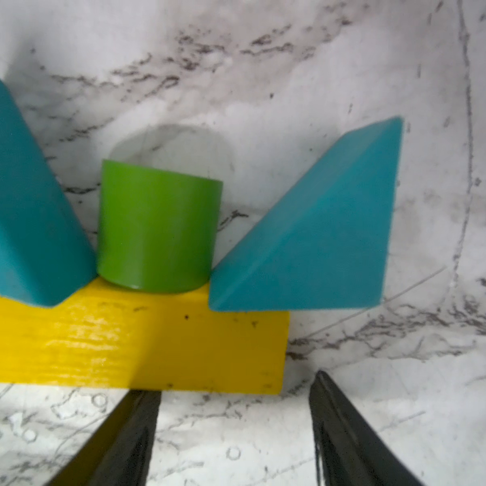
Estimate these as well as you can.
If the yellow bar at (120, 338) were pushed directly away from the centre of the photo, which way would it move in the image, left or right?
Left.
Swinging the camera left or right would put the green cylinder at (158, 206) farther from the centre of view. Which is it?
Right.
